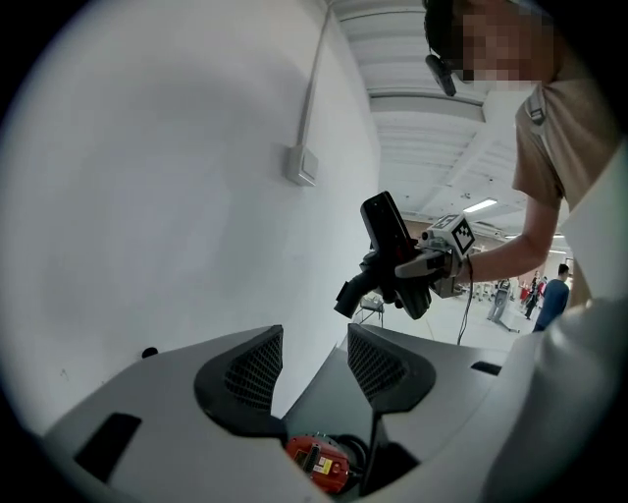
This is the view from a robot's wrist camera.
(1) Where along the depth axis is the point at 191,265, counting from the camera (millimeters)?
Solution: 201mm
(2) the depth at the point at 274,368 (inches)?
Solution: 3.2in
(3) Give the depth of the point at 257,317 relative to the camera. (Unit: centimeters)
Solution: 35.7cm
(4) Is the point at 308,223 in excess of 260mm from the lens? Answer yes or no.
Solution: Yes
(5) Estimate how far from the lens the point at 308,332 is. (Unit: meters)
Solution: 0.678m
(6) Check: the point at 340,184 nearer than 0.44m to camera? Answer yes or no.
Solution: No
